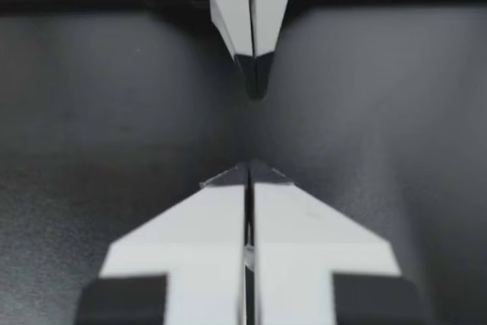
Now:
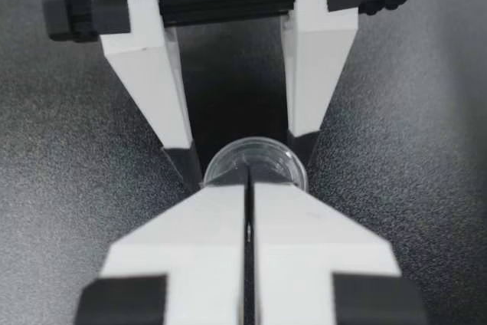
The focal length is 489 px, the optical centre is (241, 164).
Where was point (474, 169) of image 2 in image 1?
[410, 227]
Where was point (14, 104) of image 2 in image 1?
[102, 176]
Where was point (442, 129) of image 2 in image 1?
[389, 202]
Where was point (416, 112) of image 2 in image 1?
[372, 191]
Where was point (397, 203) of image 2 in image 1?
hidden
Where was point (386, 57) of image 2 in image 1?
[352, 159]
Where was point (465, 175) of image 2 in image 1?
[404, 230]
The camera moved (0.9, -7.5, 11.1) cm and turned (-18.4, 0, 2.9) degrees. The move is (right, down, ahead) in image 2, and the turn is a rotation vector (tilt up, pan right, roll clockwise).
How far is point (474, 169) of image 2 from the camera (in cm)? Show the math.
Match in image 1: (410, 227)
Lens distortion: small
Without the rotation = (410, 227) rotated by (18.4, 0, -2.9) degrees = (411, 60)
Disparity in y = 60 - 169 = -109 px
Pixels from centre = 60 - 164 = -104 px
Depth = (focal length * move down - pixels from centre * move ahead) / disparity = (489 * (-7.5) - (-104) * 11.1) / (-109) = (-3667.5 - (-1154.4)) / (-109) = -2513.1 / (-109) = 23.1 cm
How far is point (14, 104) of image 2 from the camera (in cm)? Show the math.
Match in image 1: (102, 176)
Lens distortion: small
Without the rotation = (102, 176) rotated by (18.4, 0, -2.9) degrees = (93, 22)
Disparity in y = 22 - 104 = -82 px
Pixels from centre = 22 - 164 = -142 px
Depth = (focal length * move down - pixels from centre * move ahead) / disparity = (489 * (-7.5) - (-142) * 11.1) / (-82) = (-3667.5 - (-1576.2)) / (-82) = -2091.3 / (-82) = 25.5 cm
